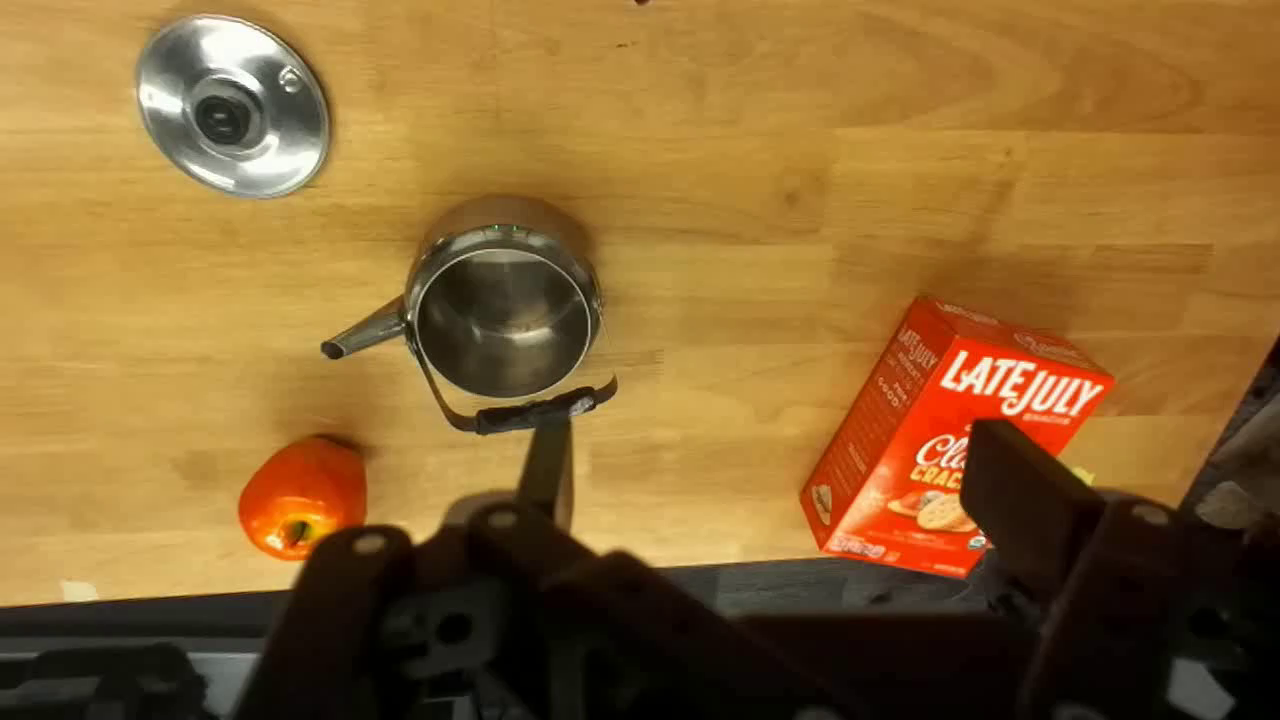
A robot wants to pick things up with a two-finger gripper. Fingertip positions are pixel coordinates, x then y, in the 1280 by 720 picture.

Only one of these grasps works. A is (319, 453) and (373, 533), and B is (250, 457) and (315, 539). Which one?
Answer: B

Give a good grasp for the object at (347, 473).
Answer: [[245, 450], [339, 527]]

